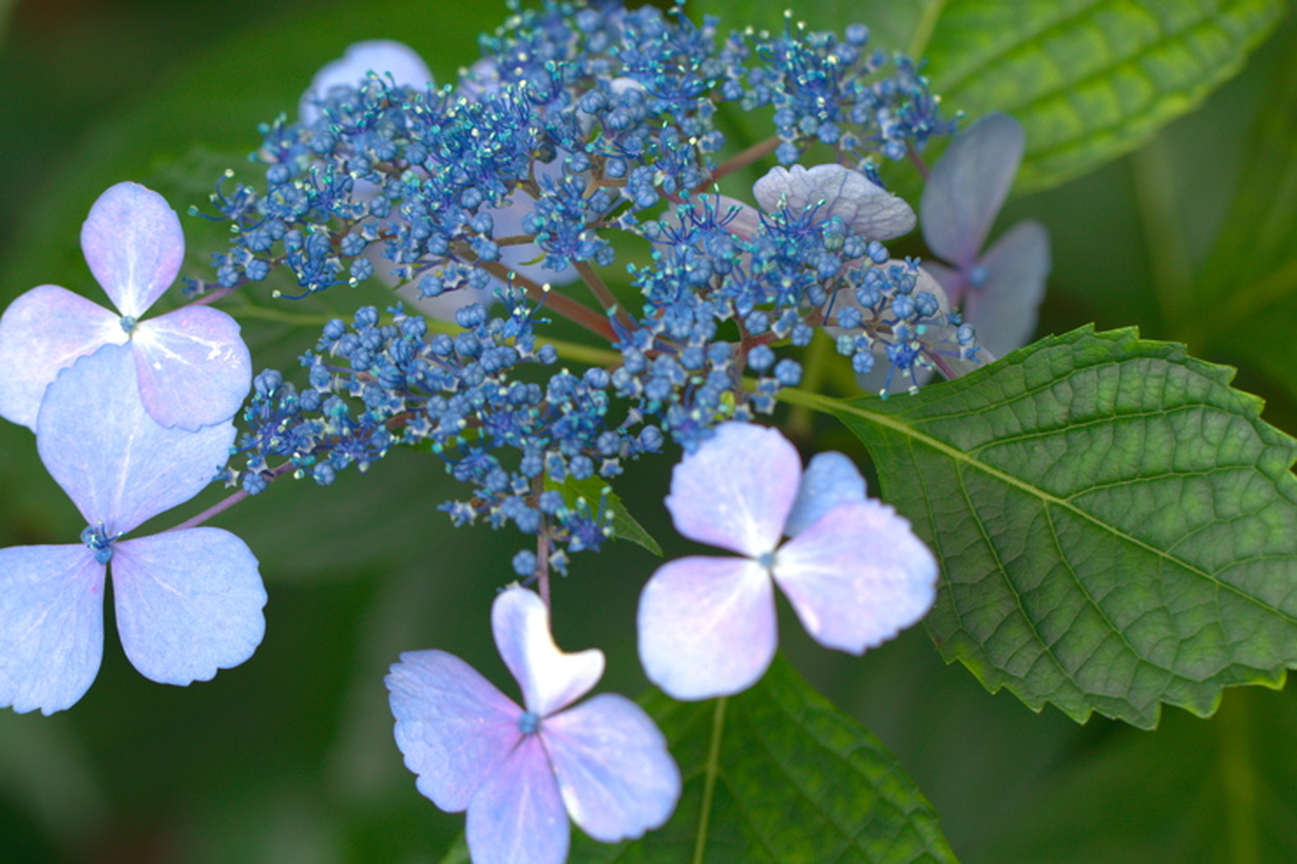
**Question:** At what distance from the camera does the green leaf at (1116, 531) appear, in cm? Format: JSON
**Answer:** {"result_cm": 17.6}

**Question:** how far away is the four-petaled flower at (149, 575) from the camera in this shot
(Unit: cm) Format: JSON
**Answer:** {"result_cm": 17.6}

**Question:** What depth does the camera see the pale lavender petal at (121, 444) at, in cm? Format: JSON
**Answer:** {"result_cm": 17.9}

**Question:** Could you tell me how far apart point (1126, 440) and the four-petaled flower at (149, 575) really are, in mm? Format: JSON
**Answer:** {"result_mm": 97}

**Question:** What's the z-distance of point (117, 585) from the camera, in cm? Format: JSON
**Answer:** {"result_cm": 17.7}

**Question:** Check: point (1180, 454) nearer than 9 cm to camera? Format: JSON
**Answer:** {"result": false}

